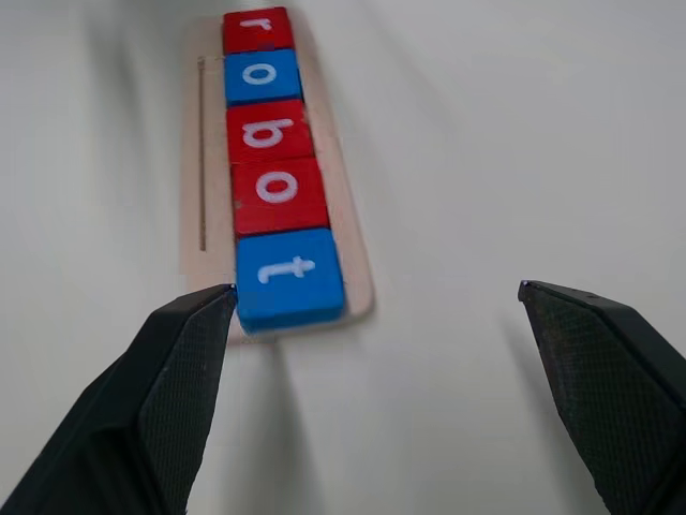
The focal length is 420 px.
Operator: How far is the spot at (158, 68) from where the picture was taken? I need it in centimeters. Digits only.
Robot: 19.2
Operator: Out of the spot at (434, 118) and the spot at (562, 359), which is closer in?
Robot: spot at (562, 359)
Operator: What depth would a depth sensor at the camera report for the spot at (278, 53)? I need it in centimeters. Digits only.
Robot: 18.3
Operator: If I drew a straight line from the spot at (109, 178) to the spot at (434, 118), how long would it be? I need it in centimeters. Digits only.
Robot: 13.3
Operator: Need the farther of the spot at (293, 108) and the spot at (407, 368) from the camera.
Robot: spot at (293, 108)
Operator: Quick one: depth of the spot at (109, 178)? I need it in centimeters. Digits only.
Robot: 16.2
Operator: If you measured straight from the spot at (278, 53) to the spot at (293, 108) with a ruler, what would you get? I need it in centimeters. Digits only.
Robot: 3.6
